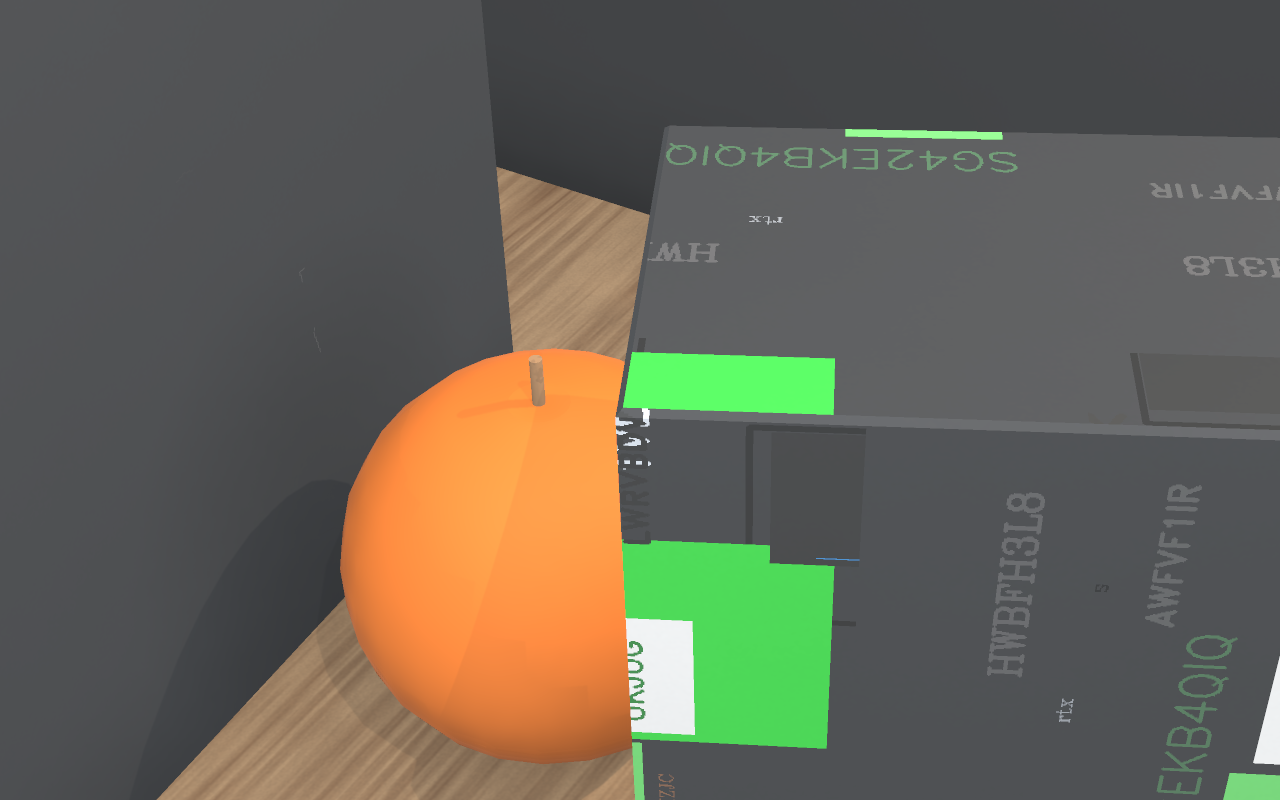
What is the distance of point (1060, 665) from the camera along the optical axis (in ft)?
0.755

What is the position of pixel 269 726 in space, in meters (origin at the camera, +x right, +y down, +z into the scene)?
(-0.077, 0.068, 0.395)

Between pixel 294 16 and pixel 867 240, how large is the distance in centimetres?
15.5

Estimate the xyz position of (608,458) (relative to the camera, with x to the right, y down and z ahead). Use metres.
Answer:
(-0.006, 0.011, 0.346)

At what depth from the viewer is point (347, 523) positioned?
1.194 ft

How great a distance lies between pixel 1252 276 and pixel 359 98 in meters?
0.202

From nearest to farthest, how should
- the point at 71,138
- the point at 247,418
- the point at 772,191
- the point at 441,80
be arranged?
the point at 772,191, the point at 71,138, the point at 247,418, the point at 441,80

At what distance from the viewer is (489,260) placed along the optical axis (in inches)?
17.42

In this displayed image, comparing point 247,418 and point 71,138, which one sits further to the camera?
point 247,418

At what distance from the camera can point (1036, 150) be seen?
0.833 feet

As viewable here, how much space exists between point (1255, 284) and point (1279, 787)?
65 millimetres

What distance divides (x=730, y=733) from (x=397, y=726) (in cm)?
16.5

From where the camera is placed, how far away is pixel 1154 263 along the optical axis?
232mm

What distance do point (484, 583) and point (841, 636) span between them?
11.9 centimetres

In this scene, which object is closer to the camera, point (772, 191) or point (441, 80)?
point (772, 191)

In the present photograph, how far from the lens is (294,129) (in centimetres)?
36.0

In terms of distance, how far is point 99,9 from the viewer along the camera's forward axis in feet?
1.000

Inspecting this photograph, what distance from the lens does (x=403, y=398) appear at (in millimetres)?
425

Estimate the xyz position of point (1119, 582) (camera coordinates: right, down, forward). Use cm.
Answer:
(5.6, 2.1, 22.1)

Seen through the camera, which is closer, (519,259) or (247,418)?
(247,418)

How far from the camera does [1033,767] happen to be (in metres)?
0.242

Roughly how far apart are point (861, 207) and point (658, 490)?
2.00 inches

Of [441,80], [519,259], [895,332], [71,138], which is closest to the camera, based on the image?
[895,332]
